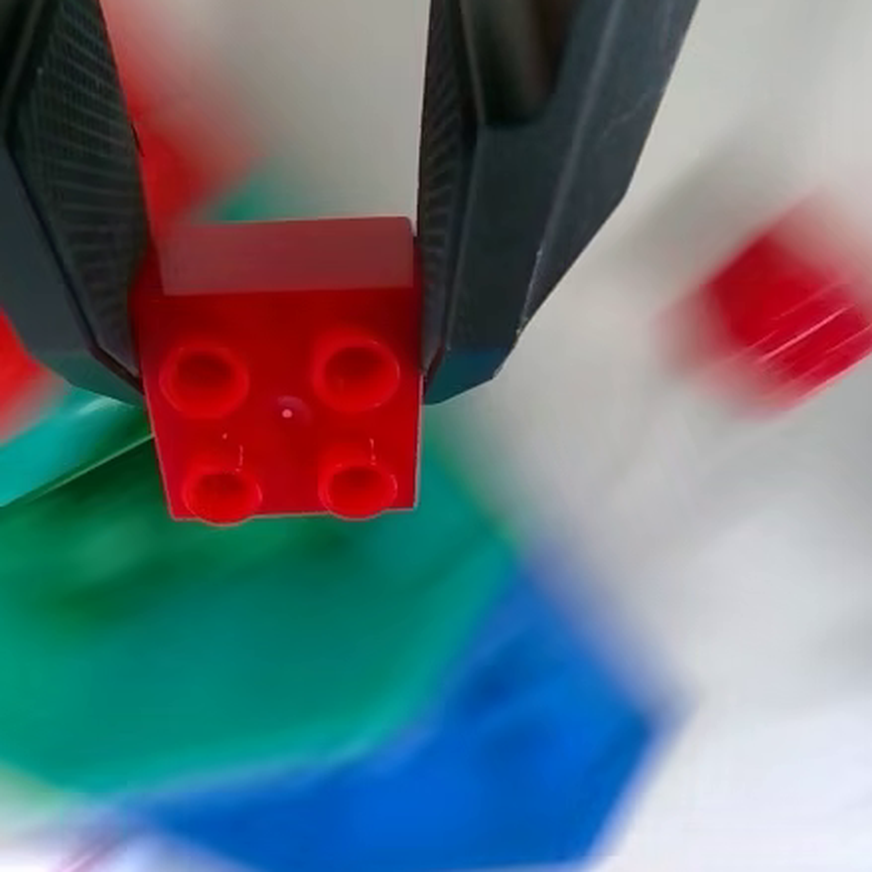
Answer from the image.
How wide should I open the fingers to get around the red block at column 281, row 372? Around 3.1 centimetres
